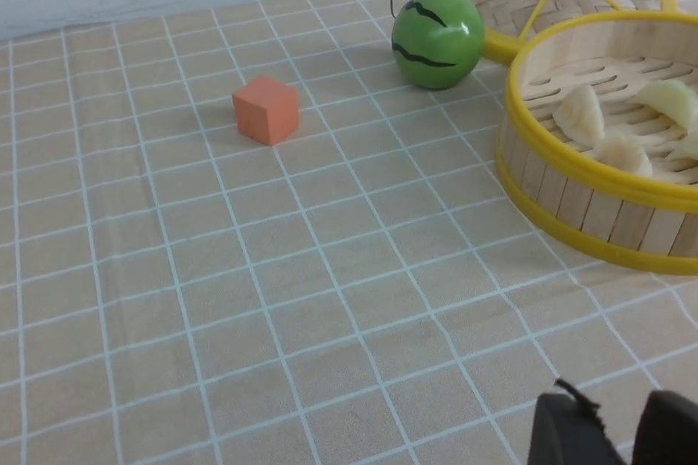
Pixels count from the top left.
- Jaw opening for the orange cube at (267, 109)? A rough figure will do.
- Approximately 5 cm.
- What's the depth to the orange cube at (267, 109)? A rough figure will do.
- Depth: 50 cm.
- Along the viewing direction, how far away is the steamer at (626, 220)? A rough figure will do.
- 41 cm, roughly.
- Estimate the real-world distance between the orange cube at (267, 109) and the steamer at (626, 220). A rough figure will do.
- The distance is about 26 cm.
